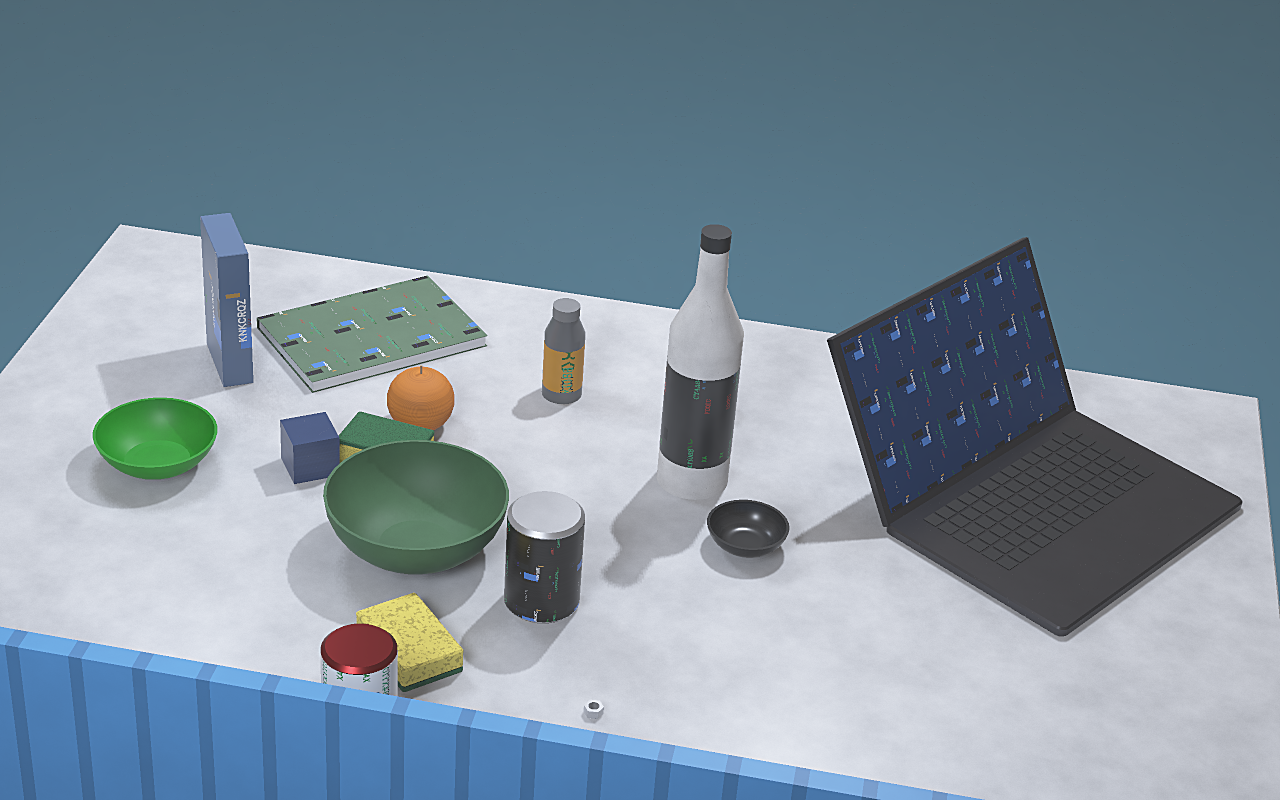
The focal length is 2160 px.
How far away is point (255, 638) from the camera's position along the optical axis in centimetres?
203.9

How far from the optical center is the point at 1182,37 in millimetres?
5026

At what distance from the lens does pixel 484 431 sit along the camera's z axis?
2.35 m

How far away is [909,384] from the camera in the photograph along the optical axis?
2264 millimetres

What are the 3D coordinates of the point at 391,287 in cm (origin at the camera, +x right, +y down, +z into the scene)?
(-29.4, -13.3, 255.5)

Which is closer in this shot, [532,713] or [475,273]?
[532,713]

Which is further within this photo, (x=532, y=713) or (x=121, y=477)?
(x=121, y=477)

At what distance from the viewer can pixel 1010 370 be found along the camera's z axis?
2.37 metres

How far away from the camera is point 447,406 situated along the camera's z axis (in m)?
2.31

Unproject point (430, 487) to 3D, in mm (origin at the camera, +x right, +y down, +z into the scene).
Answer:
(-215, 90, 2218)

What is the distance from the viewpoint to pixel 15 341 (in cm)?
363.5

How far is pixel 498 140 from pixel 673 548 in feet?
7.52

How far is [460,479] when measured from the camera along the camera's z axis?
7.255ft

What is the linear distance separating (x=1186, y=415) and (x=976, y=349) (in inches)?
11.84

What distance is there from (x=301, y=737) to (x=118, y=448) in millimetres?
648

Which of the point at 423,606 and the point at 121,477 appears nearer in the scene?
the point at 423,606

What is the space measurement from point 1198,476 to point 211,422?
1.06m
